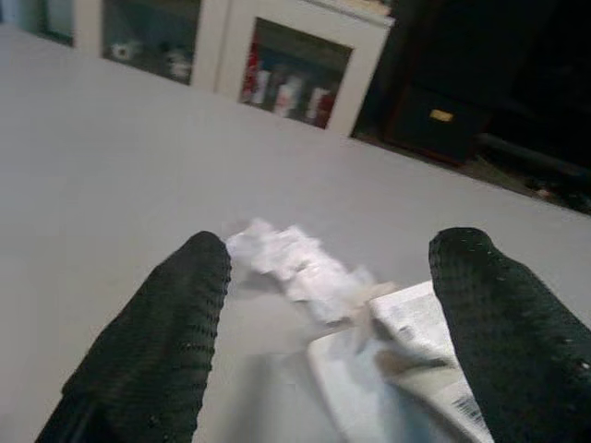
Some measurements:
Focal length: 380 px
Operator: Find any package and give the pixel.
Robot: x=415, y=370
Operator: Tell me the distance from the camera to pixel x=358, y=281. Write numbers in words.
Robot: twenty-five centimetres
Operator: Point to a crumpled paper.
Robot: x=290, y=262
